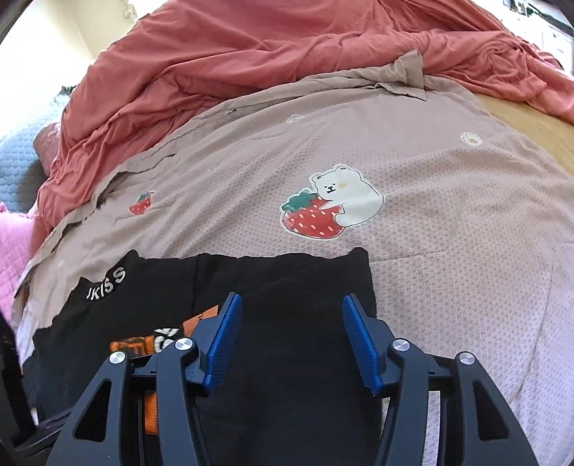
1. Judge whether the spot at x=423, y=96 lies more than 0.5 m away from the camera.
no
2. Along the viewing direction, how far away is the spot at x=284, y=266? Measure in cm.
It's 18.5 cm away.
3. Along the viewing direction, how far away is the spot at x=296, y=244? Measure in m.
The camera is 0.202 m from the spot at x=296, y=244.
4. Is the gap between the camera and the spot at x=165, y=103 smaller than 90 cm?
yes
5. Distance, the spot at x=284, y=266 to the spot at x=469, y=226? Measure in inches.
About 6.4 in.
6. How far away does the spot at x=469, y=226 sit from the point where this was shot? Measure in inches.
The camera is 6.1 in from the spot at x=469, y=226.
